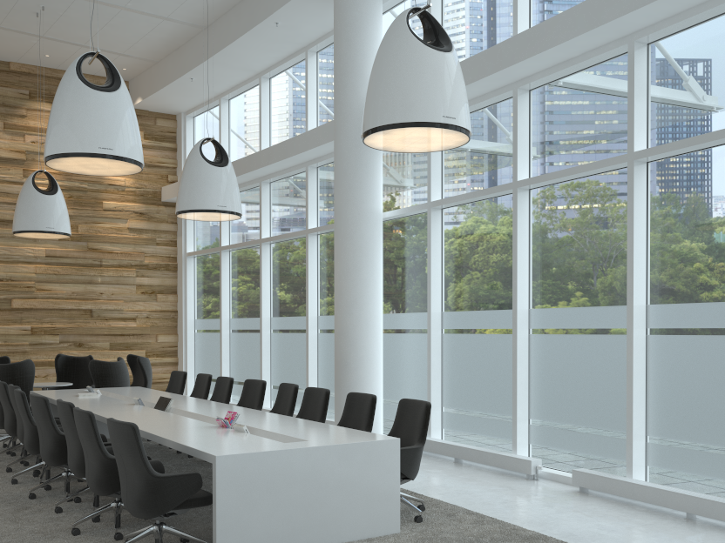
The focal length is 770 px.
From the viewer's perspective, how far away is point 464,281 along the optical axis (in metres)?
9.56

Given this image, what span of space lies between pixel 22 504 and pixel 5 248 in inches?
365

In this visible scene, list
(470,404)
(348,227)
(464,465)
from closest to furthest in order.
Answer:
(464,465) → (470,404) → (348,227)

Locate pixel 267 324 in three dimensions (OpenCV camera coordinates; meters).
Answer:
(-1.69, 0.95, 13.82)

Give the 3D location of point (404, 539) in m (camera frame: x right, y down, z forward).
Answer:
(0.31, 1.98, 5.58)

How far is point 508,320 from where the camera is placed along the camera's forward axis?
8834mm

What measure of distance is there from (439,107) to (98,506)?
4.41 m

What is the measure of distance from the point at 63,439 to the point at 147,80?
1024 cm

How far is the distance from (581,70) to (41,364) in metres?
11.6

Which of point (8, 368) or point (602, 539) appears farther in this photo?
point (8, 368)

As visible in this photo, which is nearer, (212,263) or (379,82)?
(379,82)

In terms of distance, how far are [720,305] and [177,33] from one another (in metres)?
10.5

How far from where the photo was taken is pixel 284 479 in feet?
17.3

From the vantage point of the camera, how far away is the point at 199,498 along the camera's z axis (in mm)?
5130

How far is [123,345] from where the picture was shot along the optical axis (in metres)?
15.8

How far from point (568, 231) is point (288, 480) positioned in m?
4.31

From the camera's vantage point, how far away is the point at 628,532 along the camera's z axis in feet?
19.0

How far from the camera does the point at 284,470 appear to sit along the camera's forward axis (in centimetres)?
526

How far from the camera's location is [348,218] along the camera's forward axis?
10.3 meters

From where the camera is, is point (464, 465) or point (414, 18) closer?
point (464, 465)

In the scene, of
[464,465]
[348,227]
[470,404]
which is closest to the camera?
[464,465]

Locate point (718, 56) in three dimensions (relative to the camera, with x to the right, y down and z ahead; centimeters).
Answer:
(299, -180, 670)

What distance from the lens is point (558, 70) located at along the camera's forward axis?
26.7 feet
